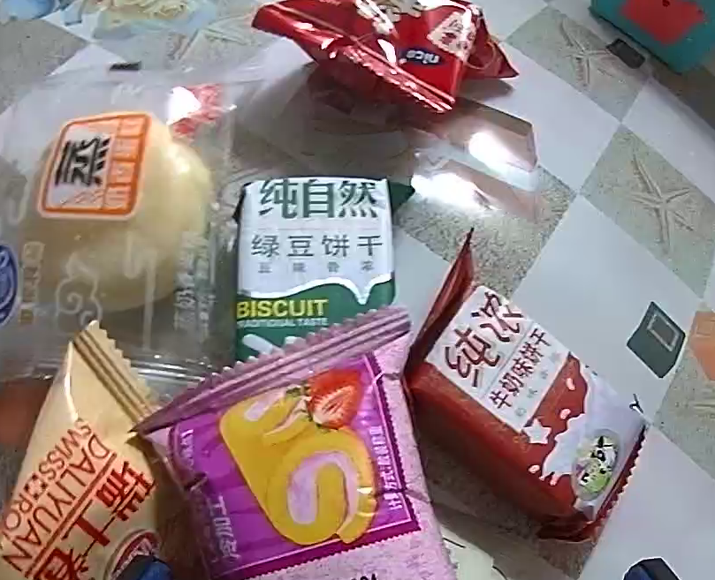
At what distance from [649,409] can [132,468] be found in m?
0.160

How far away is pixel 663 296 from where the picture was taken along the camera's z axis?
0.184 m

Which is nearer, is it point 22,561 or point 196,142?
point 22,561

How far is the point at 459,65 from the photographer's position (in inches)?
6.39

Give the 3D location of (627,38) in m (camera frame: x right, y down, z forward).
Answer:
(0.146, -0.152, 0.260)

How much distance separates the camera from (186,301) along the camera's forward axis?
132 millimetres

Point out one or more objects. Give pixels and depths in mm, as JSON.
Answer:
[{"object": "pink roll packet", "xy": [359, 557], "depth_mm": 83}]

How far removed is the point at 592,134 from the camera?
0.213 m

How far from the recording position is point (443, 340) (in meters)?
0.135

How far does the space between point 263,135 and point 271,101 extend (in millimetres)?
17

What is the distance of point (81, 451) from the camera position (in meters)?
0.100

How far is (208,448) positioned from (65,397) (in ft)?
0.120

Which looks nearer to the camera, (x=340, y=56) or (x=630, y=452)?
(x=630, y=452)

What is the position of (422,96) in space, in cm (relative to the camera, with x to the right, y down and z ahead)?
(1.8, -5.9, 15.7)

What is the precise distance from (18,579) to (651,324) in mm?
206

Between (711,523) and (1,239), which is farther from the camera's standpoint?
(711,523)

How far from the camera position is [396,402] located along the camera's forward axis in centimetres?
10.6

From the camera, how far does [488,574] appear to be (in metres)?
0.126
